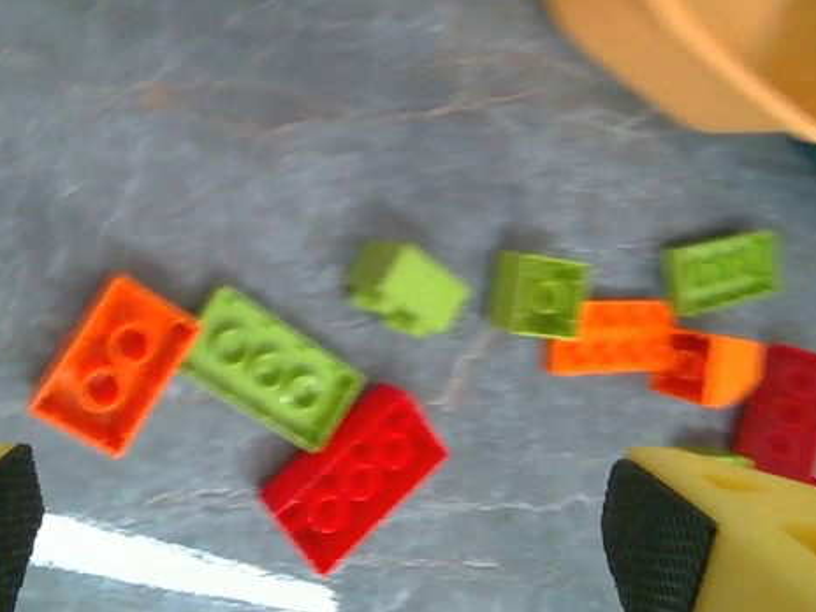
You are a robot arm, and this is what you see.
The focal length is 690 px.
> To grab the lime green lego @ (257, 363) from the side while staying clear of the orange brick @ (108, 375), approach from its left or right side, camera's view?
right
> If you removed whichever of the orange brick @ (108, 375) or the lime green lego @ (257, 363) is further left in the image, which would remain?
the lime green lego
